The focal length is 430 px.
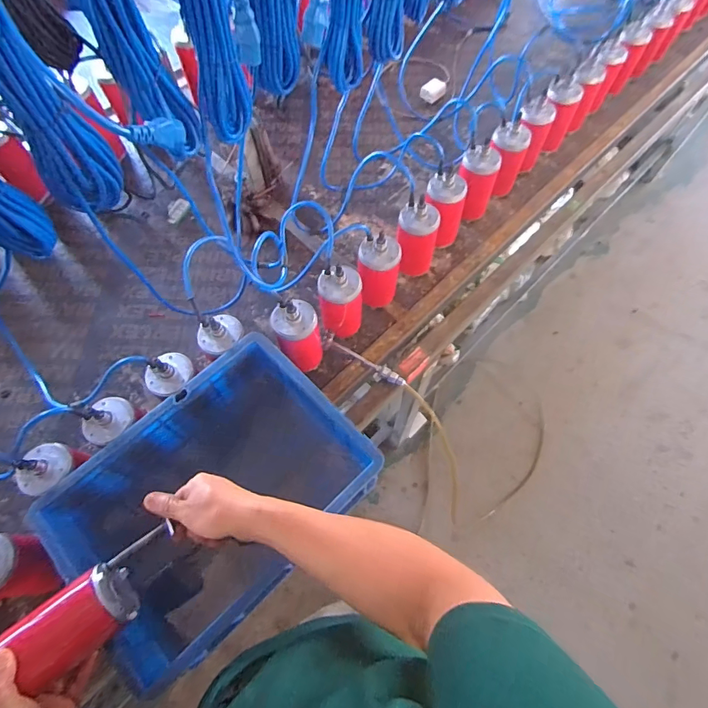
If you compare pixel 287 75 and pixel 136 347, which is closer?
pixel 287 75

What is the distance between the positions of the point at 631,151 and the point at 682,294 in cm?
105.0

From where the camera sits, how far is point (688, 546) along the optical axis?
1383mm

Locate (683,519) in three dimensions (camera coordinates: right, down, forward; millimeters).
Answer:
(1089, 549, 1409)

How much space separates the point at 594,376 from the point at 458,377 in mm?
474

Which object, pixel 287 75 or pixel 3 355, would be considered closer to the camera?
pixel 287 75

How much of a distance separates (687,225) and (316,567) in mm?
2230

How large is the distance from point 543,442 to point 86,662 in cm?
141.1

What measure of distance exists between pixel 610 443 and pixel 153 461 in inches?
58.25

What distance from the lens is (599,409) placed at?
152.3 centimetres

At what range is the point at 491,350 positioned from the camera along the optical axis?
5.462ft

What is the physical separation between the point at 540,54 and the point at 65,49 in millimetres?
1156

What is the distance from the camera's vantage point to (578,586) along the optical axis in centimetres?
130.8

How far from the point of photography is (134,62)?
0.452 m

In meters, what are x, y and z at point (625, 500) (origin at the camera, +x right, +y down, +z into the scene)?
(0.912, 0.494, 1.434)

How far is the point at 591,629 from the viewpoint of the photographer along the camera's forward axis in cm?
126.3

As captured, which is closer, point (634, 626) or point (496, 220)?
point (496, 220)

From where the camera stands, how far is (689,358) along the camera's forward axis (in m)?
1.570

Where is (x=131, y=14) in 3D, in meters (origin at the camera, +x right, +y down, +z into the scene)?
(-0.222, -0.339, 0.427)

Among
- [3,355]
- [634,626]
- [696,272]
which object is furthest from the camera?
[696,272]

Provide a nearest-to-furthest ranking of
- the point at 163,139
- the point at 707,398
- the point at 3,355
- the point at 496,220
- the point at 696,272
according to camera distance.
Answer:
the point at 163,139 < the point at 3,355 < the point at 496,220 < the point at 707,398 < the point at 696,272

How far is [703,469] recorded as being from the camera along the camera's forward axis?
1462 millimetres

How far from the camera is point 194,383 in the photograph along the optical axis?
641 mm
